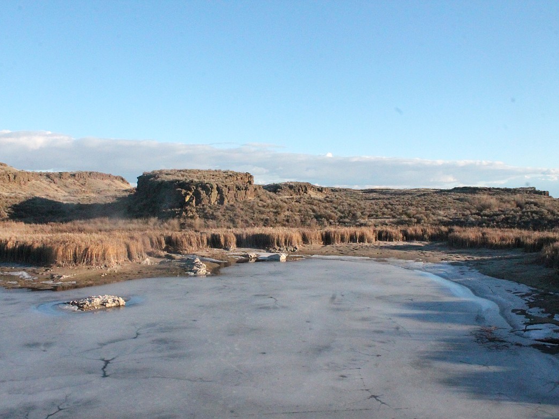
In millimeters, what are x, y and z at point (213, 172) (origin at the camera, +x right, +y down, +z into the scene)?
(-5651, -3168, 42091)

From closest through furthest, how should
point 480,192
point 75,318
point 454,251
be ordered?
point 75,318, point 454,251, point 480,192

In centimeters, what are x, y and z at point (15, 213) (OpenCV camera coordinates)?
(-1914, 31, 3571)

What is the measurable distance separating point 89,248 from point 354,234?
11.9 metres

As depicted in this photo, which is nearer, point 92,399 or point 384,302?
point 92,399

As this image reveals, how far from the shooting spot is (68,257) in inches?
554

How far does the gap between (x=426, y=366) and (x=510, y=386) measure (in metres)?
1.02

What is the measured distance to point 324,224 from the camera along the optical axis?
100.0 ft

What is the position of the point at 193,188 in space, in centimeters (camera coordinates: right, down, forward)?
(-591, -144, 3384)

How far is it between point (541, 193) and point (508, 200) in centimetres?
1502

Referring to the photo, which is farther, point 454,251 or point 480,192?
point 480,192

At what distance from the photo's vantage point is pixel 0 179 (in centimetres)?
4402

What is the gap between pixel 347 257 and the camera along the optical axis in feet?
57.9

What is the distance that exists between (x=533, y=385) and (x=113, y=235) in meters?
16.9

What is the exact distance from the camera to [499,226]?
28.6 metres

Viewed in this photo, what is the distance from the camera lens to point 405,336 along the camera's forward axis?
7392 mm

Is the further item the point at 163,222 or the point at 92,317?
the point at 163,222

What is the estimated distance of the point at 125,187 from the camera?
7867 cm

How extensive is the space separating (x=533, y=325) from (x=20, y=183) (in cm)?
4816

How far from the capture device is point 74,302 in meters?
9.27

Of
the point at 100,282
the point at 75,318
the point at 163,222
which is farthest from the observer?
the point at 163,222

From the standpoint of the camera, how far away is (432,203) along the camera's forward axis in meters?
41.8

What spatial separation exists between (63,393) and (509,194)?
49.1 metres
